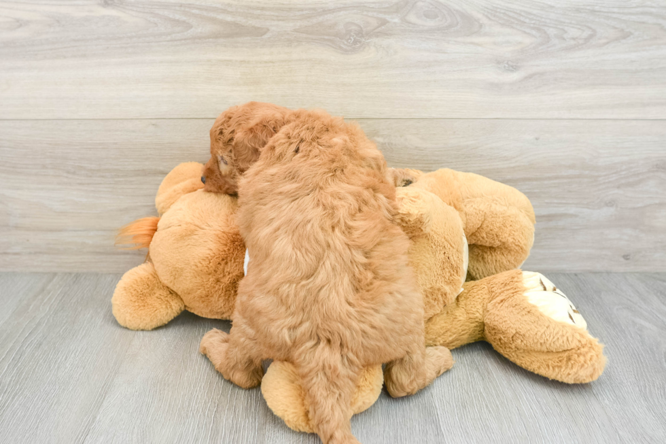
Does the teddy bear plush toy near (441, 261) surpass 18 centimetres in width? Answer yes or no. yes
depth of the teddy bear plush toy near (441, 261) Depth: 0.662 metres.
